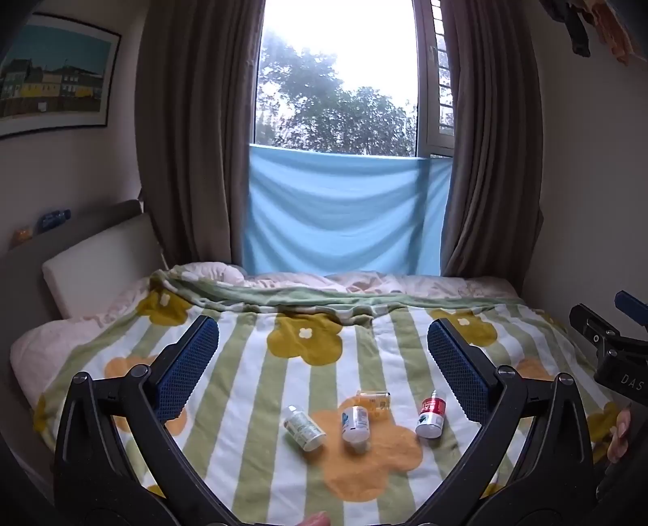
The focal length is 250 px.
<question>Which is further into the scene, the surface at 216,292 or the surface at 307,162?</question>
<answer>the surface at 307,162</answer>
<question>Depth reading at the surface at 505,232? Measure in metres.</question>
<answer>1.102 meters</answer>
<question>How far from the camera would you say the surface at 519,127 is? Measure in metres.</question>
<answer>0.888 meters</answer>
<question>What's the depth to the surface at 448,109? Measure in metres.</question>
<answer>1.061 meters</answer>
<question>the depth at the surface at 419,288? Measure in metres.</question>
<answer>1.047 meters</answer>
